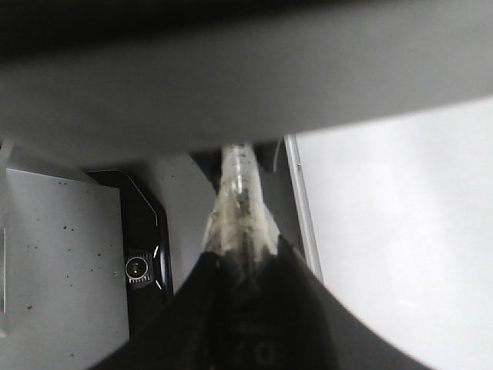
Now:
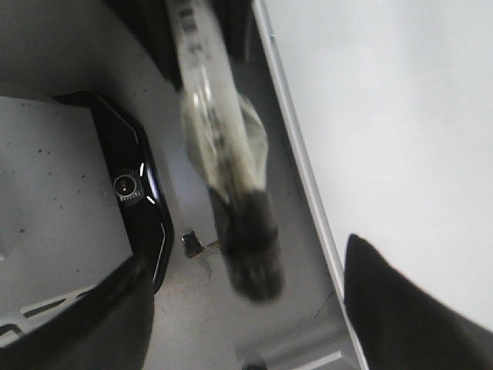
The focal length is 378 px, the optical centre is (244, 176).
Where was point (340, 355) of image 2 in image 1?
out of view
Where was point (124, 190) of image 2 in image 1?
[135, 272]
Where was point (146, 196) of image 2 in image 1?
[155, 281]
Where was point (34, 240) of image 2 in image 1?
[38, 319]
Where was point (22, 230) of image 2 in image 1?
[30, 307]
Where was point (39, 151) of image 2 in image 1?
[64, 228]
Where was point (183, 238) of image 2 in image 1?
hidden
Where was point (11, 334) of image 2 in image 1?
out of view
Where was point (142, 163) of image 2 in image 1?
[157, 246]
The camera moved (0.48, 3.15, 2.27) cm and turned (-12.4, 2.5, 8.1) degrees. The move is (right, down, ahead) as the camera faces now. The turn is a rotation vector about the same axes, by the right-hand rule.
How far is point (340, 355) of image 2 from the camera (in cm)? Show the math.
Match in image 1: out of view, so can't triangulate
Depth by eye ≈ 100.1 cm
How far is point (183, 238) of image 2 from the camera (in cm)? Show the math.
Match in image 1: hidden, so can't triangulate
Depth by eye ≈ 105.3 cm
